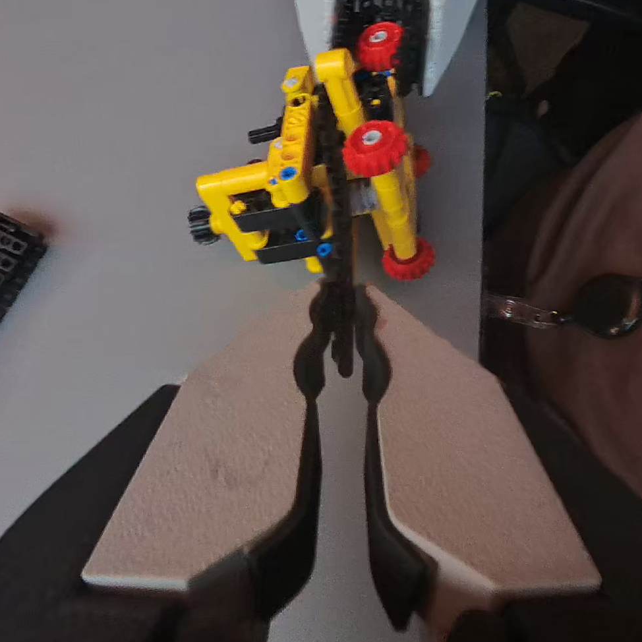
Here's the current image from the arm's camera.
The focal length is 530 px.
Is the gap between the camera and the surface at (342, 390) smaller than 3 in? No.
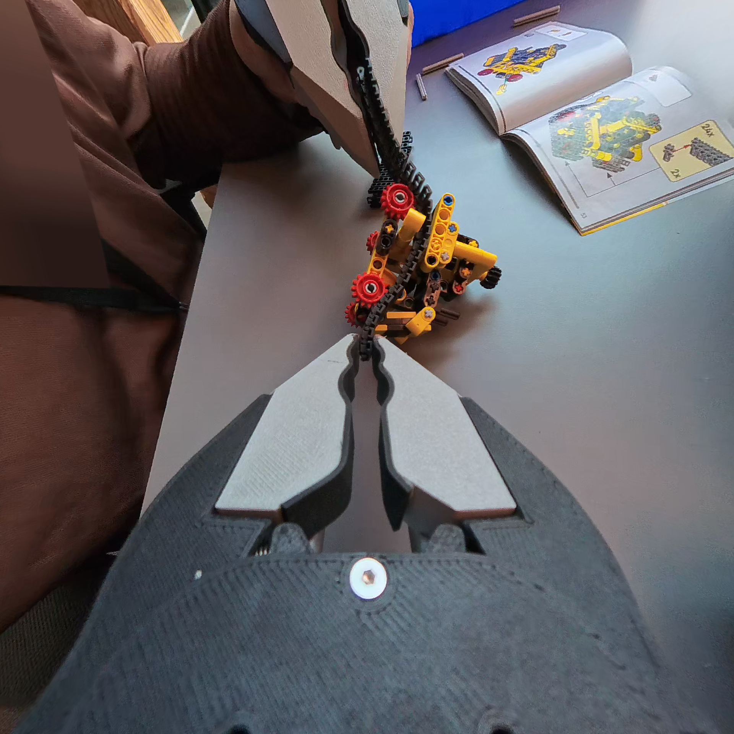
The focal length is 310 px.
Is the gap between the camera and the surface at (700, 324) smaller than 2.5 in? No.
